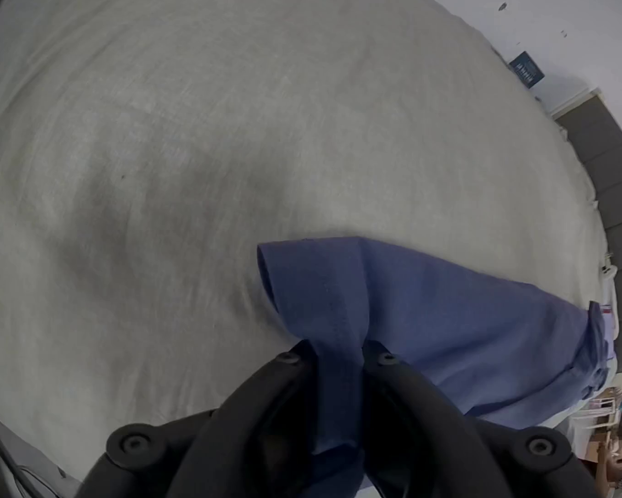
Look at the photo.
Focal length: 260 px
d_depth(the spot at column 381, row 53, the spot at column 326, row 55) (millimetres)	32
spatial distance the spot at column 381, row 53 to the spot at column 331, row 349 (millimetres)	250
distance from the spot at column 366, row 6 to the spot at column 374, row 166 (millimetres)	260
point-to-point distance the spot at column 367, row 19–the spot at column 485, row 275 (millimetres)	286
